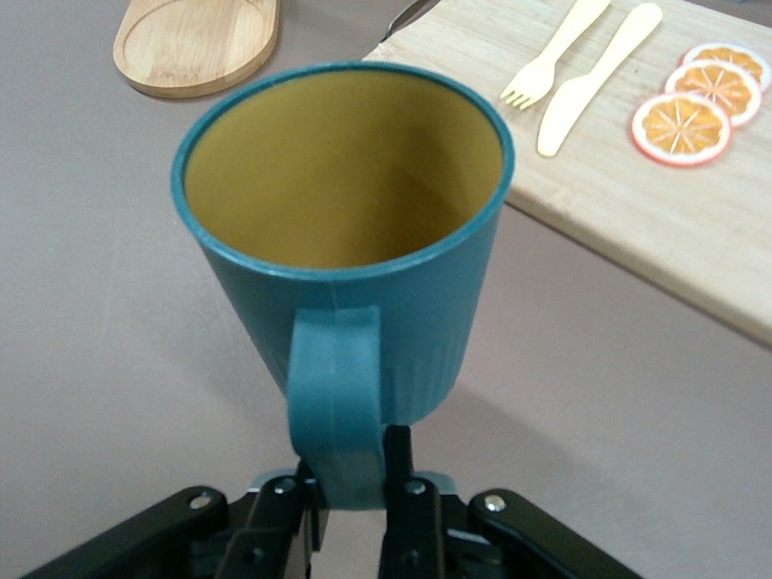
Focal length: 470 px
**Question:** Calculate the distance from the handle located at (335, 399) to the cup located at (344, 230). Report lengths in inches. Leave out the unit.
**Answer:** 3.9

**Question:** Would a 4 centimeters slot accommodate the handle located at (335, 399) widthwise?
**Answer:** yes

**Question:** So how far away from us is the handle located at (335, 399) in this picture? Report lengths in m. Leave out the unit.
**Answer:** 0.088

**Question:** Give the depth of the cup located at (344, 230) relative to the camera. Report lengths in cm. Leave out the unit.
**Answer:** 17.7

